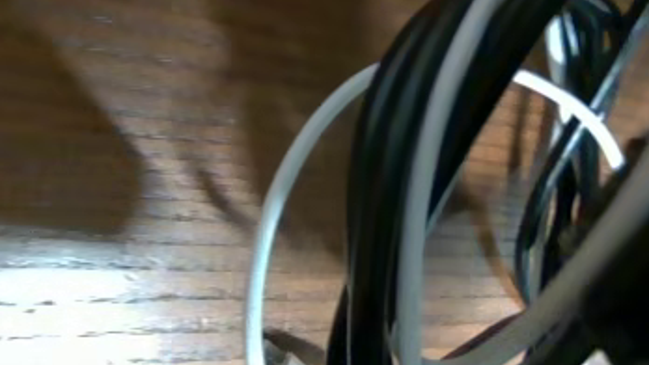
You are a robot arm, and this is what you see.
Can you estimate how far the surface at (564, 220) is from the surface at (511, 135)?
1.0 in
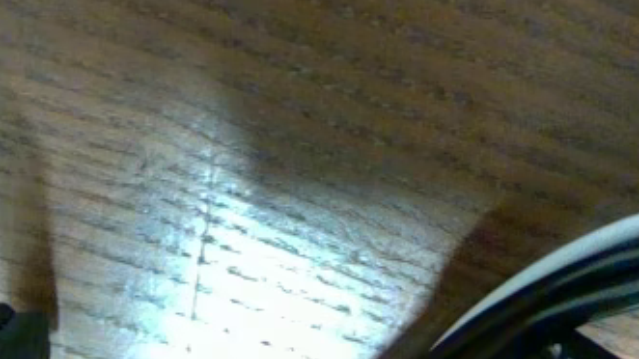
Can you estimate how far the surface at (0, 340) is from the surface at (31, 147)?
1.1 in
